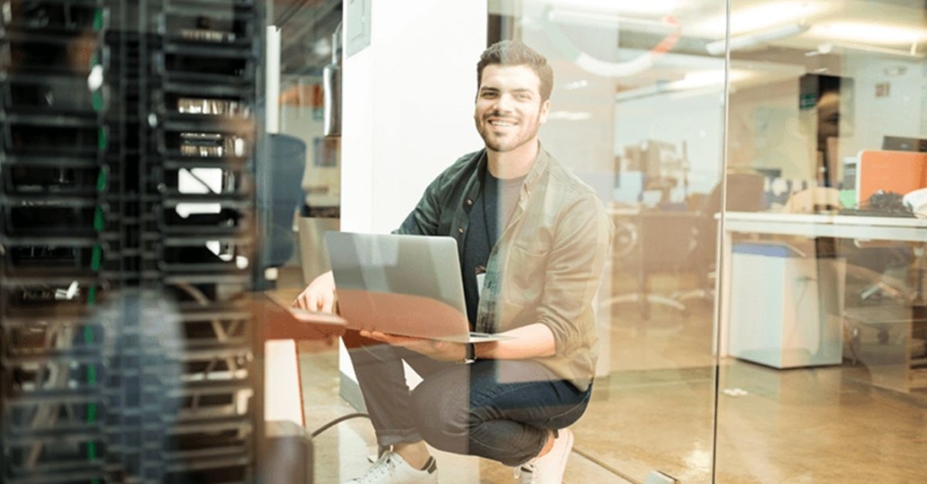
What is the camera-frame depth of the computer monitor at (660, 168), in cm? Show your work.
Opposite edges: (662, 142), (662, 190)
Real size across the view ≈ 33.8 cm
Size in pixels = 190 - 142 = 48 px
Focal length ≈ 740 px
Distance = focal length × real size / size in pixels = 740 × 33.8 / 48 = 521.1 cm
